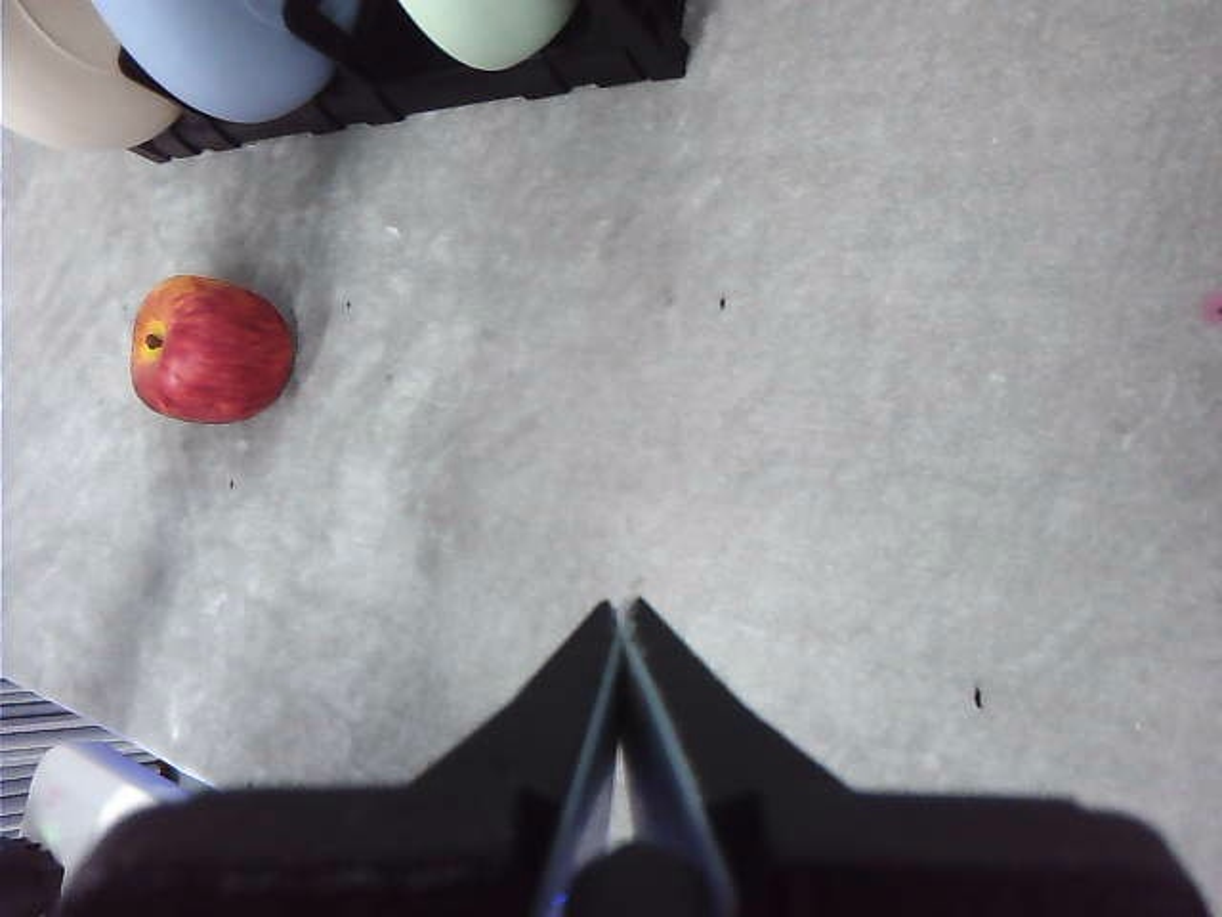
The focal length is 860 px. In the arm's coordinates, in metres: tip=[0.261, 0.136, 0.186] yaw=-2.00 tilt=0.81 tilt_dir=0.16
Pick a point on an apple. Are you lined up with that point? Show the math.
Apple: at (210, 342)
Spot straight below the gripper: (898, 666)
Offset right in the image ~ -0.298 m
Offset up in the image ~ 0.153 m
Image right, in the arm's axes = (cos(yaw), sin(yaw)) = (cos(-2.00), sin(-2.00)) = (-0.416, -0.909)
Image up, in the arm's axes = (-sin(yaw), cos(yaw)) = (0.909, -0.416)
Move = offset right * image right + offset up * image up = -0.298 * (-0.416, -0.909) + 0.153 * (0.909, -0.416) = (0.263, 0.207) m
New position = tip + move = (0.261, 0.136) + (0.263, 0.207) = (0.524, 0.343) m
Length of the move = sqrt(0.263**2 + 0.207**2) = 0.335 m
Lined up (within 0.02 m)? 0.335 >= 0.02, so no
